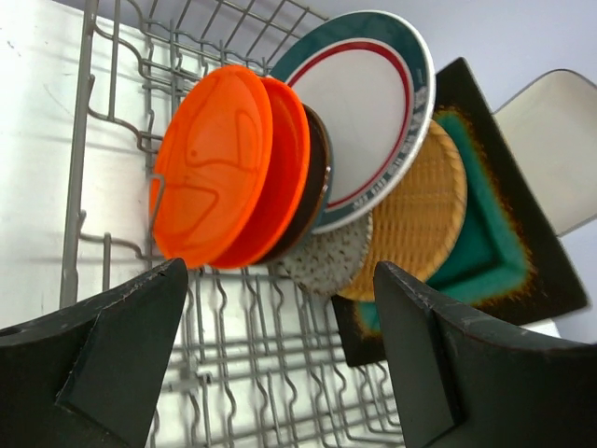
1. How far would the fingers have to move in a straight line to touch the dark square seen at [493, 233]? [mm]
approximately 191 millimetres
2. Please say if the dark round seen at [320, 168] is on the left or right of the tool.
right
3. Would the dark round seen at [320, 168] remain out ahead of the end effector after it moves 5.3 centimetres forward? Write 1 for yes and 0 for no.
1
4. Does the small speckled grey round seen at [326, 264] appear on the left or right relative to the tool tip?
right
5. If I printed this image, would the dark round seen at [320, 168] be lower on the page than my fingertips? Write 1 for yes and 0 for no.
0
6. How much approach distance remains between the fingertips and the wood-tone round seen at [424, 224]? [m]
approximately 0.11 metres
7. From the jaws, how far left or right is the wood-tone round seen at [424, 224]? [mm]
114 millimetres right
